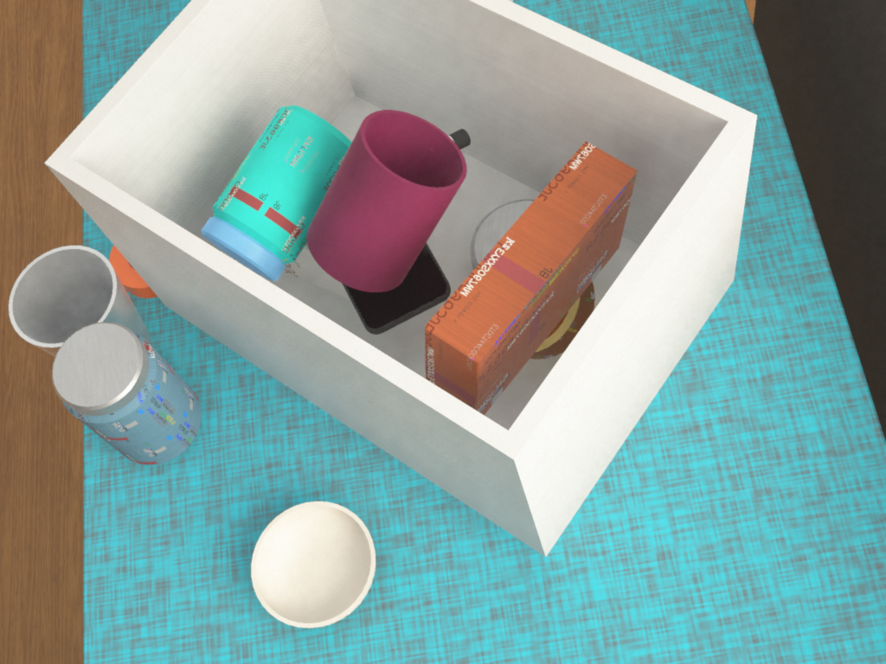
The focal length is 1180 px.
the box at (529, 279) z-depth: 72 cm
farther from viewpoint the jar at (277, 192) vs the cup at (69, 297): the cup
point (818, 410) z-depth: 86 cm
point (27, 369) depth (from camera): 186 cm
distance to point (60, 68) minus distance to point (586, 152): 134 cm
direct distance the jar at (277, 192)–the cup at (69, 297): 23 cm
point (122, 399) z distance from camera: 82 cm
